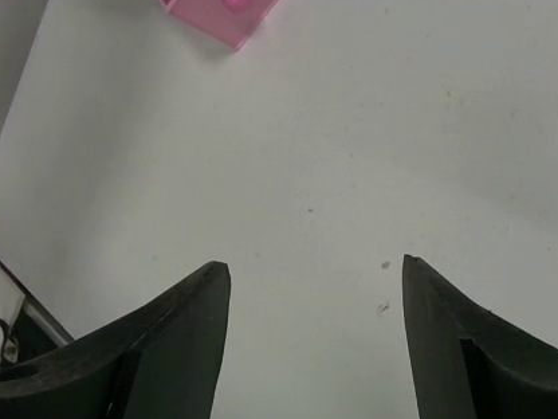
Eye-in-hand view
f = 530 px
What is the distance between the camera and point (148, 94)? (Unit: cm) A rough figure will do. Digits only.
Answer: 51
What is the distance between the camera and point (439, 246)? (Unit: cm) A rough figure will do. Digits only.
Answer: 31
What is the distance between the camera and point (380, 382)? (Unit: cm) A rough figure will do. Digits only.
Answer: 33
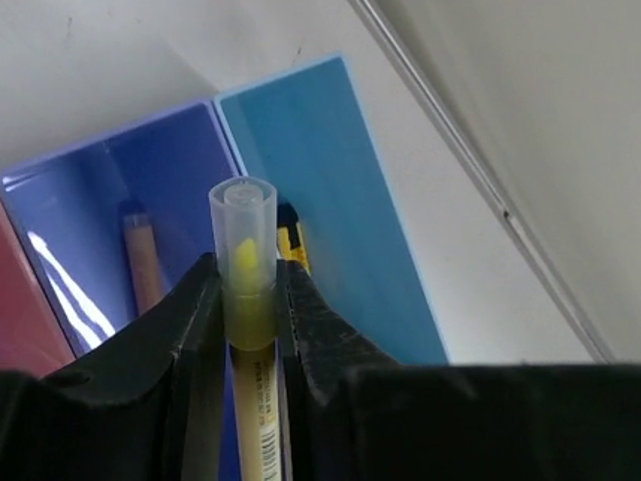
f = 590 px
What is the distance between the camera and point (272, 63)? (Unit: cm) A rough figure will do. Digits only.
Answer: 31
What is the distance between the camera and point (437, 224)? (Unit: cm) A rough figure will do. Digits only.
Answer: 41
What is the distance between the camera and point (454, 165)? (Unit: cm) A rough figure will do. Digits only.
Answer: 43
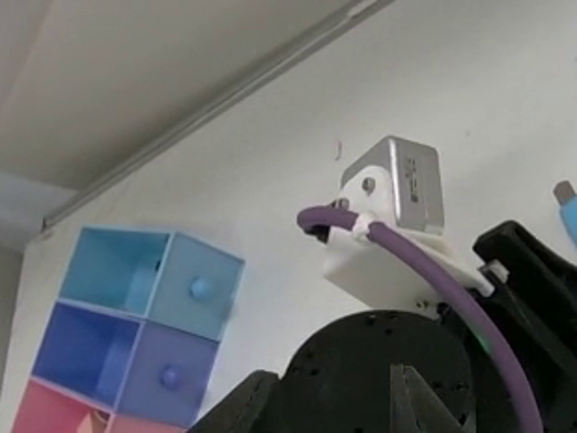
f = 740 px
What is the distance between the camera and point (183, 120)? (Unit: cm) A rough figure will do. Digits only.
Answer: 81
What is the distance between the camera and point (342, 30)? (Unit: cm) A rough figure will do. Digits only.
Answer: 67
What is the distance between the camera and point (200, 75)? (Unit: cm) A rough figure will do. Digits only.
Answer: 80
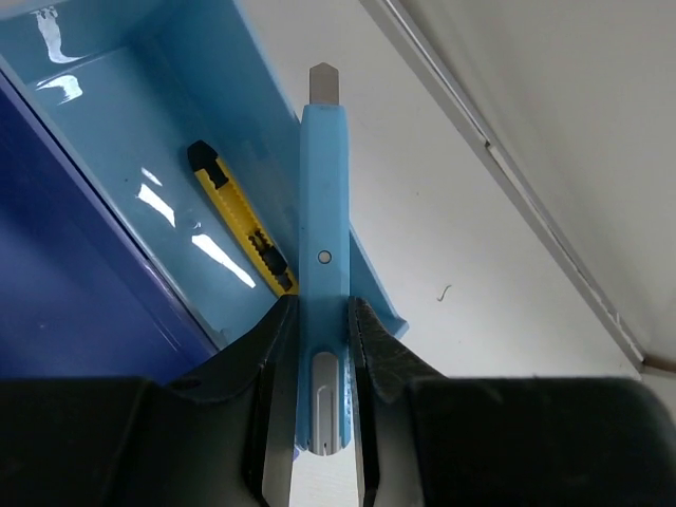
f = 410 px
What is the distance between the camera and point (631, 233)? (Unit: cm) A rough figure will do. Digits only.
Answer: 43
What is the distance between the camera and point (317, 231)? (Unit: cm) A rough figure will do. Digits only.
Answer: 13
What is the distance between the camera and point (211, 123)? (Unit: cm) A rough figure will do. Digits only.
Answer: 19
